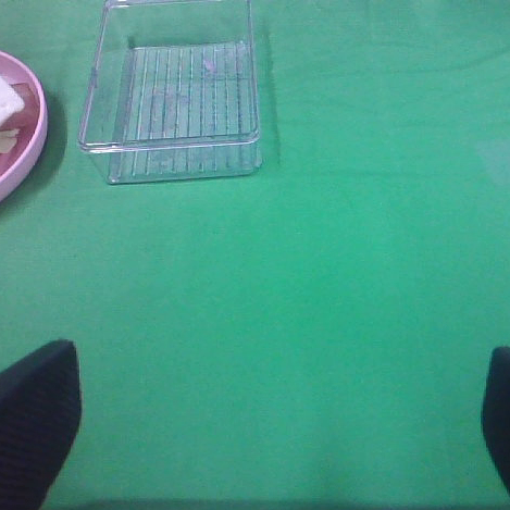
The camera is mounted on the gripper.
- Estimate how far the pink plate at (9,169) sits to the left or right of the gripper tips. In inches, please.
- left by 7.7 inches
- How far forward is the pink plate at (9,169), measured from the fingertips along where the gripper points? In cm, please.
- about 29.4 centimetres
